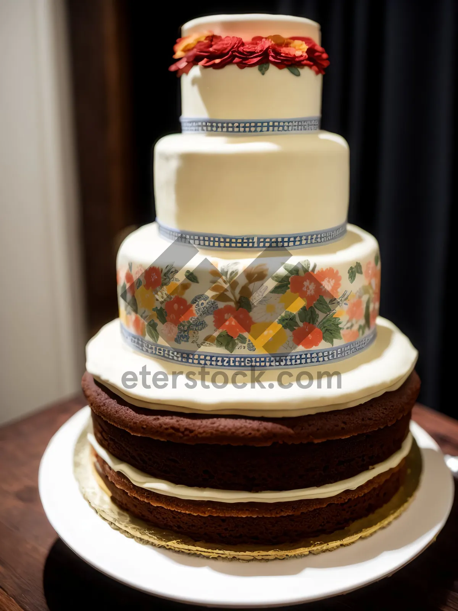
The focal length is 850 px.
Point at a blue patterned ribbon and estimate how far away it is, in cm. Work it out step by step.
Pixel: (249, 359)
Edges: (124, 339), (368, 346)
Apparent span = sqrt((368 - 124)**2 + (346 - 339)**2) = 244 px
Real span ~ 19.1 cm
Distance from the camera = focal length * real span / apparent span = 850 * 19.1 / 244 = 66.5 cm
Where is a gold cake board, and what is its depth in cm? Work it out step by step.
Pixel: (234, 552)
Edges: (90, 505), (395, 518)
Apparent span = sqrt((395 - 90)**2 + (518 - 505)**2) = 305 px
Real span ~ 24.4 cm
Distance from the camera = focal length * real span / apparent span = 850 * 24.4 / 305 = 68.0 cm
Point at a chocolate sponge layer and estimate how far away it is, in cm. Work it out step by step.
Pixel: (251, 425)
Edges: (99, 415), (410, 411)
Apparent span = sqrt((410 - 99)**2 + (415 - 411)**2) = 311 px
Real span ~ 23.2 cm
Distance from the camera = focal length * real span / apparent span = 850 * 23.2 / 311 = 63.4 cm
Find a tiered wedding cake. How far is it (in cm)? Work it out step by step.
Pixel: (252, 311)
Edges: (248, 15), (252, 542)
Apparent span = sqrt((252 - 248)**2 + (542 - 15)**2) = 527 px
Real span ~ 40.9 cm
Distance from the camera = focal length * real span / apparent span = 850 * 40.9 / 527 = 66.0 cm
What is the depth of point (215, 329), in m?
0.652
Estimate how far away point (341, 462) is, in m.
0.658
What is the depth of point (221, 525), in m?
0.658
